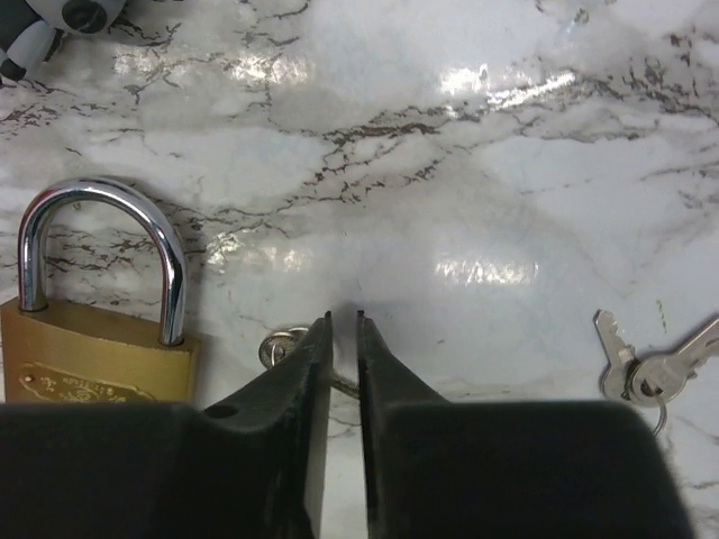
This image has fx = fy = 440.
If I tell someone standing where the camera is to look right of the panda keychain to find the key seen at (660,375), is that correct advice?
yes
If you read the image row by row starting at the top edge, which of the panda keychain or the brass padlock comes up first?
the panda keychain
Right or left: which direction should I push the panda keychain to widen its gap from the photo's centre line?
left
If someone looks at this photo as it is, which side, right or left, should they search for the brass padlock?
left
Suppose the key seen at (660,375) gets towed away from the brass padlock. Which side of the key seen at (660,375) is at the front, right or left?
right
